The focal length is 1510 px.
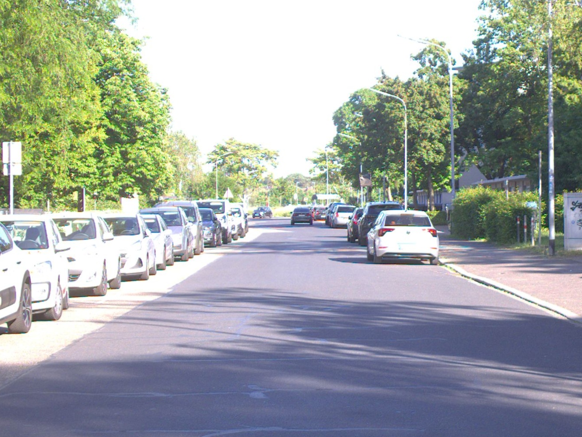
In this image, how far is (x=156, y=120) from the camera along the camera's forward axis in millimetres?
70214

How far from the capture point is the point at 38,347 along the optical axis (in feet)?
54.3

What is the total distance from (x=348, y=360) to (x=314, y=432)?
454cm

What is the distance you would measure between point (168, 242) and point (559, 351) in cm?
2322

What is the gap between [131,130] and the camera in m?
69.8

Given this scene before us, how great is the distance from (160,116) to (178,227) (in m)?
30.5

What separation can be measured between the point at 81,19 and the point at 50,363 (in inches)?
1000

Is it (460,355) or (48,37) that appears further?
(48,37)

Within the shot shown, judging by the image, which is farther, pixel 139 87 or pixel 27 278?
pixel 139 87

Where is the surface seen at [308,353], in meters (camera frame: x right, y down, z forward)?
(0.17, 1.37, 15.44)

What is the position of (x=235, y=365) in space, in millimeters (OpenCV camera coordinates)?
(-519, 1371, 14106)

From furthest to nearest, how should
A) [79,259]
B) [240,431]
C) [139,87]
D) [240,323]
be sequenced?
[139,87]
[79,259]
[240,323]
[240,431]

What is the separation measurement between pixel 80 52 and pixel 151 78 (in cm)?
3123

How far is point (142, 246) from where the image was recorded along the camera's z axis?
32.8m

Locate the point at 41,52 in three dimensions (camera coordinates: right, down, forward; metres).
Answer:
(-6.53, -4.32, 39.58)

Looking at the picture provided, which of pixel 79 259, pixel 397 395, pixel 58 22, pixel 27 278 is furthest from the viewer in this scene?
pixel 58 22

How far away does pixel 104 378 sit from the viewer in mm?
13414

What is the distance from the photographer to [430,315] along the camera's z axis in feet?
67.8

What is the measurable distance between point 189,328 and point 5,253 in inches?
118

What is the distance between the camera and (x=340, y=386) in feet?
41.2

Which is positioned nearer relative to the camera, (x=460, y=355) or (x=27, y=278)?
(x=460, y=355)

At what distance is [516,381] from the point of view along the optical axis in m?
12.9

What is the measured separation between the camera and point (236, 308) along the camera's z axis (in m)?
22.2
